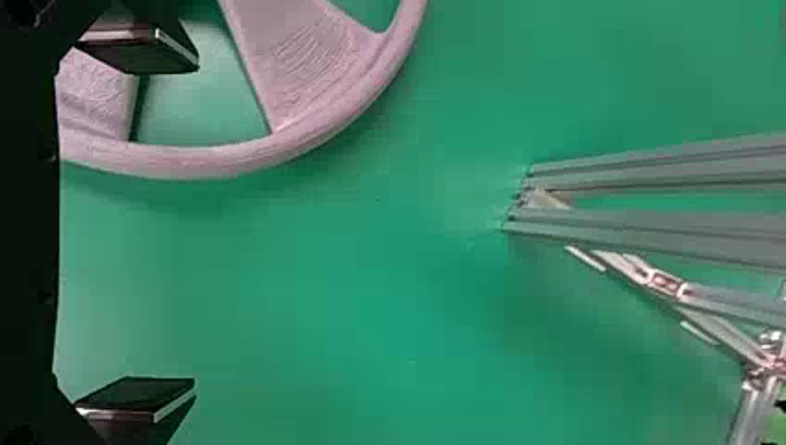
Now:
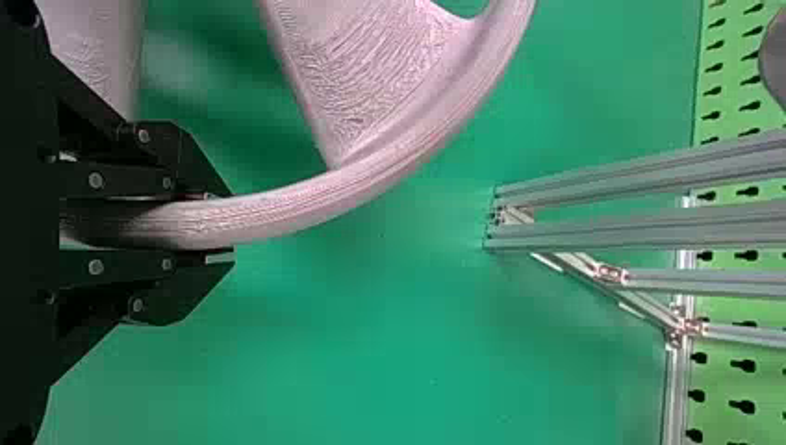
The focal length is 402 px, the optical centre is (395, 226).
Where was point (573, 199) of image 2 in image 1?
[611, 188]
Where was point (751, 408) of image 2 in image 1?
out of view
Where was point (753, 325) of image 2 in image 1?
out of view
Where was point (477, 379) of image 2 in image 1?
[470, 370]
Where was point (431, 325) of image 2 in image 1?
[422, 303]
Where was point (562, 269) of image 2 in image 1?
[606, 271]
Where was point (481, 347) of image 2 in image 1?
[481, 338]
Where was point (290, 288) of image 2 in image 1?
[267, 239]
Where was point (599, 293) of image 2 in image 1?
[654, 307]
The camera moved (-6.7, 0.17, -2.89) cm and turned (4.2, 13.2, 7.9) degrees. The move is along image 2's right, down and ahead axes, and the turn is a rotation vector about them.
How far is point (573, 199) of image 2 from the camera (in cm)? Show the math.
Match in image 1: (611, 188)
Lens distortion: small
With the camera's turn undone = (611, 188) rotated by (-4.2, -13.2, -7.9) degrees = (498, 199)
Shift in x = 498 − 573 = -75 px
Pixels from centre = 498 − 395 = 103 px
Depth = (focal length × move right − pixels from centre × move ahead) / shift = (402 × (-6.7) − 103 × (-2.89)) / (-75) = (-2693.4 − (-297.67)) / (-75) = -2395.73 / (-75) = 31.9 cm
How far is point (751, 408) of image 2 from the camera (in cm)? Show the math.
Match in image 1: out of view, so can't triangulate
Depth ≈ 49.3 cm
